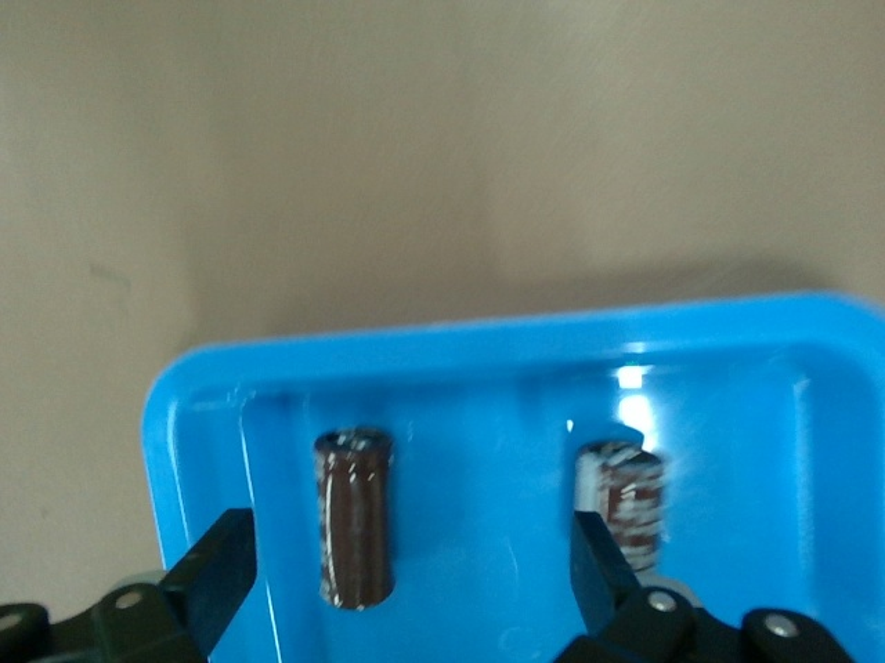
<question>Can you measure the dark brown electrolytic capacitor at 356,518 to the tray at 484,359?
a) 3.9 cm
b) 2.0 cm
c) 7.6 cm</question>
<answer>c)</answer>
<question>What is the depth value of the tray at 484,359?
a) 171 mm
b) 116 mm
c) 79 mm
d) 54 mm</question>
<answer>a)</answer>
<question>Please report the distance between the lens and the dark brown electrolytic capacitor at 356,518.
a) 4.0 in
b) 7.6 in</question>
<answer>b)</answer>
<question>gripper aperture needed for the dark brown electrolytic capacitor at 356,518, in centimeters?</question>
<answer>2.4 cm</answer>
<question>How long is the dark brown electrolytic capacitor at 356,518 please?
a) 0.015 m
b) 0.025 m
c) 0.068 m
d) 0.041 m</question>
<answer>c)</answer>
